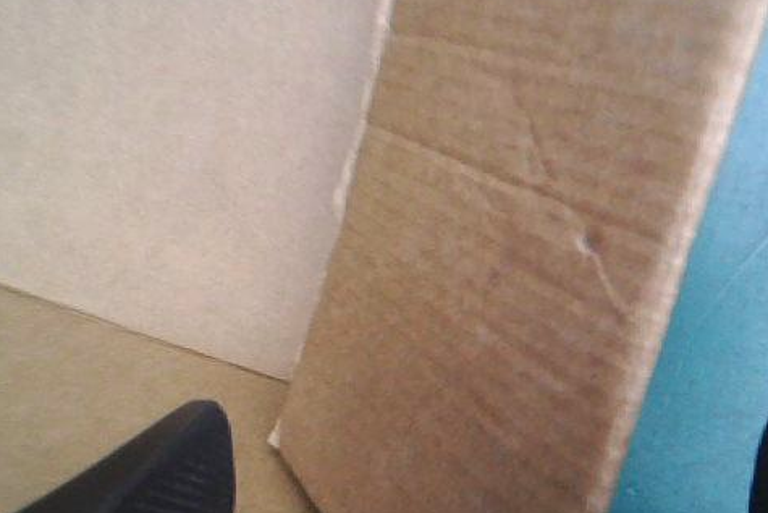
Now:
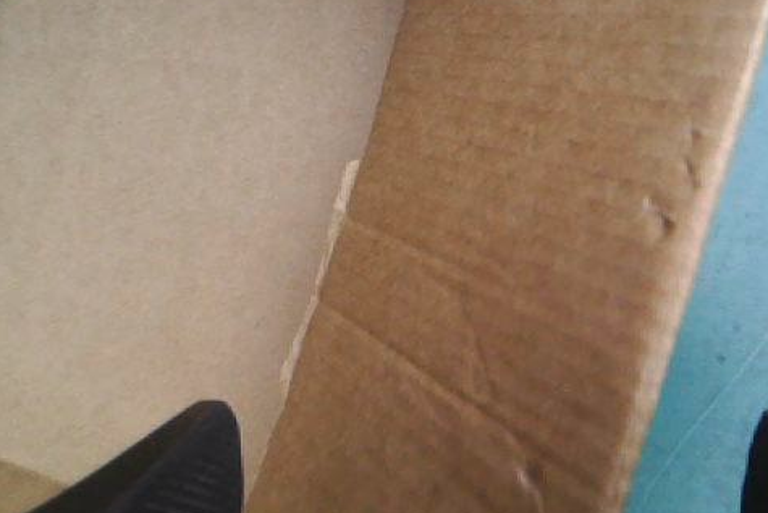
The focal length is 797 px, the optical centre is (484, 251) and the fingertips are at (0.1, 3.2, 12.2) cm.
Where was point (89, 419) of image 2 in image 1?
[143, 263]
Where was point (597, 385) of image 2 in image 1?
[660, 138]
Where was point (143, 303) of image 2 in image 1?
[184, 146]
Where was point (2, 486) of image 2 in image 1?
[66, 325]
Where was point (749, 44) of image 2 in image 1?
out of view
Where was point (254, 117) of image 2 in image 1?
out of view
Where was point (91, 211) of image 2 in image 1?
[124, 51]
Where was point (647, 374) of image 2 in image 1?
[715, 117]
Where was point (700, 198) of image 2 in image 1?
out of view
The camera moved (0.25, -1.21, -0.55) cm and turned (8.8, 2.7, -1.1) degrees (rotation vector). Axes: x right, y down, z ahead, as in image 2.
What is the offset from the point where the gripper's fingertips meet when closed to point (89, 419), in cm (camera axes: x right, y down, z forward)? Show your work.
Match in image 1: (143, 263)
Lens distortion: small
With the camera's turn undone = (143, 263) rotated by (-8.8, -2.7, 1.1) degrees = (91, 381)
Disparity in y = 381 - 419 = -38 px
Pixels from centre = 381 - 251 = 130 px
Depth = (focal length * move down - pixels from centre * move ahead) / disparity = (797 * (-1.21) - 130 * (-0.55)) / (-38) = (-964.37 - (-71.5)) / (-38) = -892.87 / (-38) = 23.5 cm
Right of the camera ~ -11.5 cm
Down from the camera ~ 4.9 cm
Offset = (right, down, depth) - fingertips = (-11.5, 4.9, 23.5) - (0.1, 3.2, 12.2) = (-11.6, 1.7, 11.3) cm
If I closed now, would that point be between the fingertips? no
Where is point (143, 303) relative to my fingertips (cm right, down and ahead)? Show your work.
Match in image 1: (184, 146)
Lens distortion: small
With the camera's turn undone = (184, 146) rotated by (-8.8, -2.7, 1.1) degrees = (144, 262)
Disparity in y = 262 - 303 = -41 px
Pixels from centre = 262 - 251 = 11 px
Depth = (focal length * move down - pixels from centre * move ahead) / disparity = (797 * (-1.21) - 11 * (-0.55)) / (-41) = (-964.37 - (-6.05)) / (-41) = -958.32 / (-41) = 23.4 cm
Right of the camera = (x - centre x) * depth / focal length = (143 - 484) * 23.4 / 797 = -10.0 cm
Down from the camera = (y - centre y) * depth / focal length = (303 - 251) * 23.4 / 797 = 1.5 cm
Offset = (right, down, depth) - fingertips = (-10.0, 1.5, 23.4) - (0.1, 3.2, 12.2) = (-10.1, -1.7, 11.2) cm
If I closed now, would that point be between the fingertips? no
